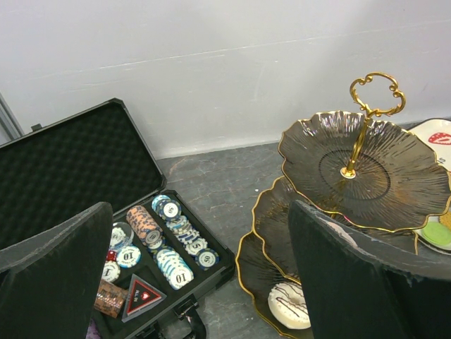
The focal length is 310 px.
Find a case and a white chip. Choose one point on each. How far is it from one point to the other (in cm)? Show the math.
Case: pixel (46, 169), depth ~ 56.6 cm
White chip: pixel (129, 256), depth ~ 49.8 cm
Difference in the image plane ~ 22.1 cm
Depth difference = 56.6 - 49.8 = 6.8 cm
Total distance = sqrt(difference in the image plane**2 + depth difference**2) = sqrt(22.1**2 + 6.8**2) = 23.1 cm
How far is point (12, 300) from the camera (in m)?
0.071
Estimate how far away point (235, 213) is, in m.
0.608
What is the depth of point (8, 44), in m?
0.585
